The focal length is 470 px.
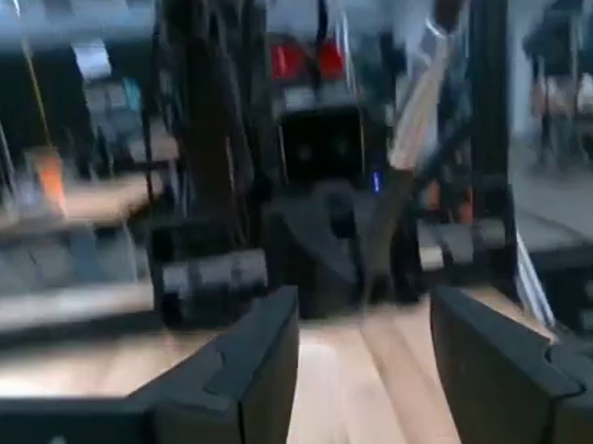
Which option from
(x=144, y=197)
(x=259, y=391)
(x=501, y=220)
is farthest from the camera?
(x=144, y=197)

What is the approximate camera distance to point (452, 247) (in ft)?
0.776

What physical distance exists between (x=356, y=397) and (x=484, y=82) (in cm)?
38.2

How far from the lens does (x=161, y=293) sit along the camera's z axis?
0.783ft

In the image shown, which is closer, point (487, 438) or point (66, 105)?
point (487, 438)

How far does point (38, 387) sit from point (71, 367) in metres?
0.039

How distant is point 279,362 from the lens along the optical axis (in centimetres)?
8.1

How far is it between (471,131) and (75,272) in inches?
81.69

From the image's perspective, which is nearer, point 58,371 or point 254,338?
point 254,338

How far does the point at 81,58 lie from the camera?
3.791 meters

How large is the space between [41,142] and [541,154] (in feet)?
13.975

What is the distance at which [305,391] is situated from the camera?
43.9 centimetres

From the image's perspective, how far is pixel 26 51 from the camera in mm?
3767

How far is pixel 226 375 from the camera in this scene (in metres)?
0.066

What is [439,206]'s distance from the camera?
0.237 meters

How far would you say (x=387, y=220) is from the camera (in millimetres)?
216

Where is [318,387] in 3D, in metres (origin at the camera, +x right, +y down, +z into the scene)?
(0.022, 0.159, 0.444)

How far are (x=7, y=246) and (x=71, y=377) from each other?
7.043 feet

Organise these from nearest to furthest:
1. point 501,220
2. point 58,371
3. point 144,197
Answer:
1. point 501,220
2. point 58,371
3. point 144,197

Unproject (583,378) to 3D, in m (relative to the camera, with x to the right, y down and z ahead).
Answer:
(0.039, 0.022, 0.061)

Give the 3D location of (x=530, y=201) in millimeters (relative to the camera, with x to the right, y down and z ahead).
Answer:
(1803, -155, 3478)

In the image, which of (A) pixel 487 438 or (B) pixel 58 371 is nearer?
(A) pixel 487 438

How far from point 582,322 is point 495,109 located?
32.4 centimetres
